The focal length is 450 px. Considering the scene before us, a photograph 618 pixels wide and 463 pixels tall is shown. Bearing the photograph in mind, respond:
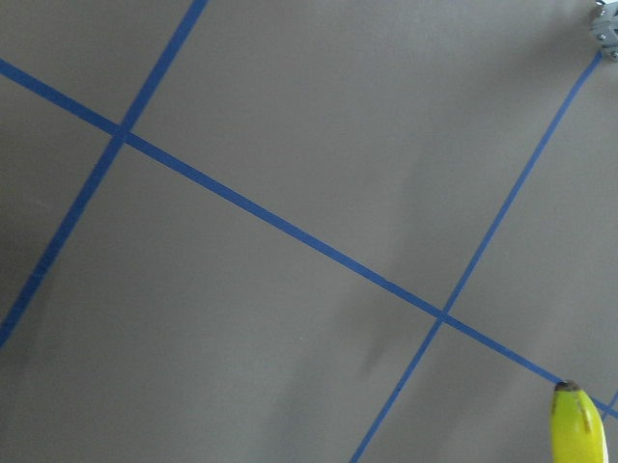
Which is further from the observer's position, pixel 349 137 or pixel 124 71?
pixel 349 137

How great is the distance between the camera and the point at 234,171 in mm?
412

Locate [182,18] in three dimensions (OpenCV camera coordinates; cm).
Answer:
(-10.4, -17.8, 37.0)

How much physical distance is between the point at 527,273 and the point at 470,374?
14.8 centimetres

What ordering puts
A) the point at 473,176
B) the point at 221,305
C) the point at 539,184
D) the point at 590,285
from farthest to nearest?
1. the point at 590,285
2. the point at 539,184
3. the point at 473,176
4. the point at 221,305

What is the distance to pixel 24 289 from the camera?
1.224ft

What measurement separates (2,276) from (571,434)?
45.8 centimetres

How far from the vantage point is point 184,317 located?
0.427 meters

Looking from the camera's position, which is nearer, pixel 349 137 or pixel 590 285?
pixel 349 137

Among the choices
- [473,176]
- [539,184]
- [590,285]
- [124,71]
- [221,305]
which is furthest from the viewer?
[590,285]

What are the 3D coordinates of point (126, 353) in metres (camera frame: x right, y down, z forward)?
(-0.169, 0.111, 0.415)

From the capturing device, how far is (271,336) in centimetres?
46.3

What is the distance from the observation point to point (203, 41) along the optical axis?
379mm

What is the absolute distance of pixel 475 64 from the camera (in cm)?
47.5

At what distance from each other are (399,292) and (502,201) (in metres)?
0.166

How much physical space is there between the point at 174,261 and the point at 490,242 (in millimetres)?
363

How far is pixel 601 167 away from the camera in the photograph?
0.572 m

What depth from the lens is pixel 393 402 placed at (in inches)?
21.24

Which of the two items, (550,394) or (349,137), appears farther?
(550,394)

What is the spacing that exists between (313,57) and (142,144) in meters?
0.173

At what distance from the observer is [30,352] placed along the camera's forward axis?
15.18 inches

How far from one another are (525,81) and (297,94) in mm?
271

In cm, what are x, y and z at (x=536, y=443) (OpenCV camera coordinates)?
(33.2, 30.7, 65.2)
